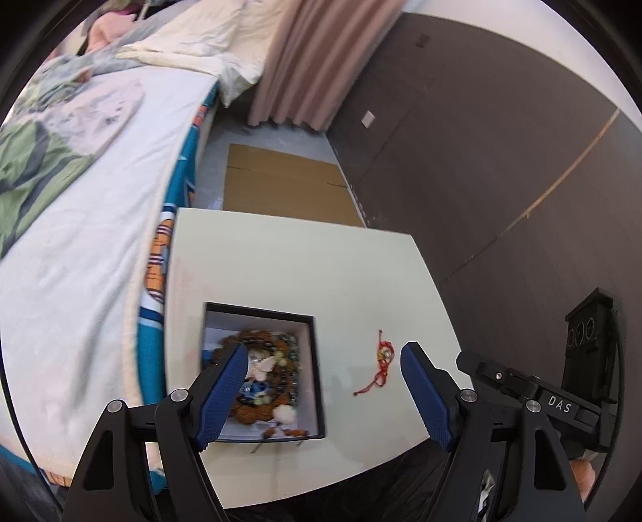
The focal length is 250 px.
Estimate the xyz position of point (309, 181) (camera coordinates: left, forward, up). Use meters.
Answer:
(0.075, 1.241, 0.517)

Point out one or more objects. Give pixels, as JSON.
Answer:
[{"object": "bed", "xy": [80, 224]}]

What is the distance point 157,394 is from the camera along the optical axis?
0.181 meters

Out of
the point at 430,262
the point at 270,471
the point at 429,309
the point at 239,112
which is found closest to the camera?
the point at 270,471

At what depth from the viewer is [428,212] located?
2.904 ft

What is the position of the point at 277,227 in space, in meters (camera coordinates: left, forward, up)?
(0.068, 0.356, 0.075)

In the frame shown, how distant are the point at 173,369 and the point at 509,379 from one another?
291mm

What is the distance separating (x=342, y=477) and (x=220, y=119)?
1.739 m

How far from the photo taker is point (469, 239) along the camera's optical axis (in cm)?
72.4

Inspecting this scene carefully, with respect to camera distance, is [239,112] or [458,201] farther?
[239,112]

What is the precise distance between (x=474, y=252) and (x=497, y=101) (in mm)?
581

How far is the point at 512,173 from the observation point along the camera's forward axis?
556 mm

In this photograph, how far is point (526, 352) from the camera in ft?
1.695

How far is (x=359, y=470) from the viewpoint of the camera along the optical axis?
0.703 feet

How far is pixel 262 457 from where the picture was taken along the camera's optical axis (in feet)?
0.620

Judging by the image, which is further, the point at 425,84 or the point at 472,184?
the point at 425,84

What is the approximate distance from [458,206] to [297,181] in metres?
0.798

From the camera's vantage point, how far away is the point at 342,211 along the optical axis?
121.4cm
